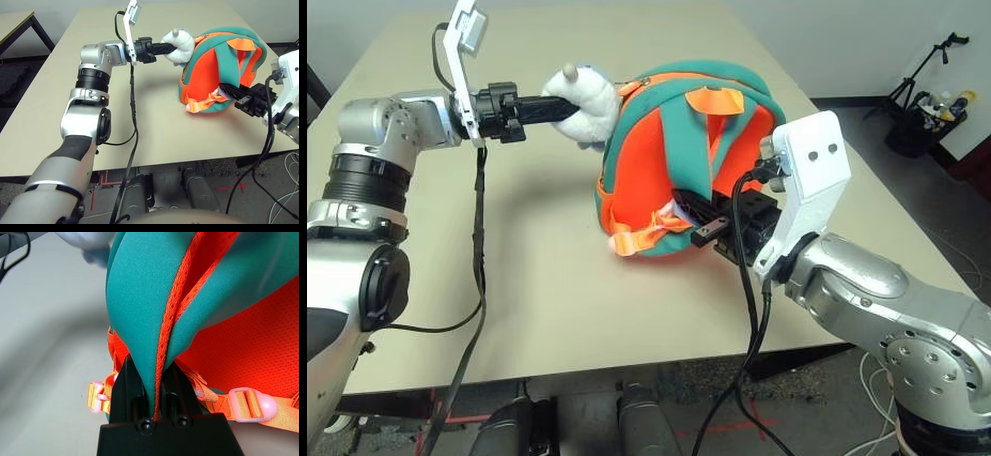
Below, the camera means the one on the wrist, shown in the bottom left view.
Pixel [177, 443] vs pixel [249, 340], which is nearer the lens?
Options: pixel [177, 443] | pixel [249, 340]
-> pixel [177, 443]
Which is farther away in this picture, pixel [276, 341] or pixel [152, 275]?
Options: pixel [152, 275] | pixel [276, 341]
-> pixel [276, 341]
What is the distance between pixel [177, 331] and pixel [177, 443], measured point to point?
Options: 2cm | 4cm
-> 4cm
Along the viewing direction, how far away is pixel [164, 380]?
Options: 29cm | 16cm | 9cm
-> 9cm
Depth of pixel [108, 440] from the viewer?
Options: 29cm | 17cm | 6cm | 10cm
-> 6cm
